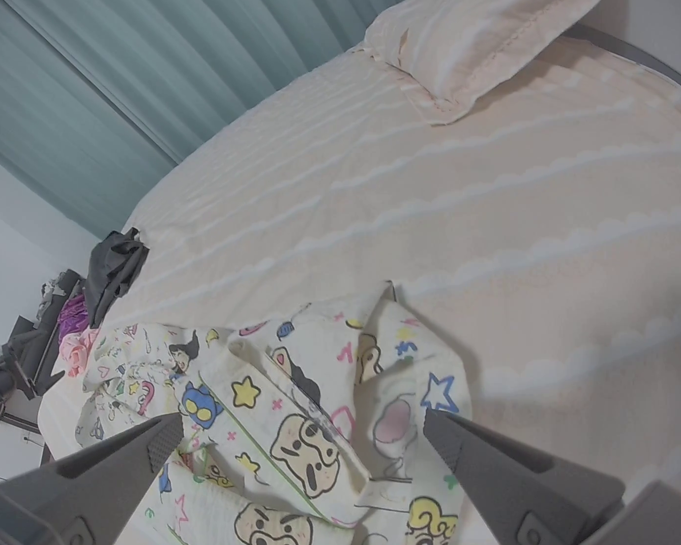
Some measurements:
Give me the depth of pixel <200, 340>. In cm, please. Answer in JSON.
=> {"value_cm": 23.6}
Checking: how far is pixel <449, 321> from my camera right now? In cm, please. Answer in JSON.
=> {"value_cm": 16.2}
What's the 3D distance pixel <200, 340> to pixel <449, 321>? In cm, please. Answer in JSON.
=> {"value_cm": 23.4}
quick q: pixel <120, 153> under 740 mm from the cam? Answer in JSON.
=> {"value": false}
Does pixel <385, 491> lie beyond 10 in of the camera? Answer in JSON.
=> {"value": false}
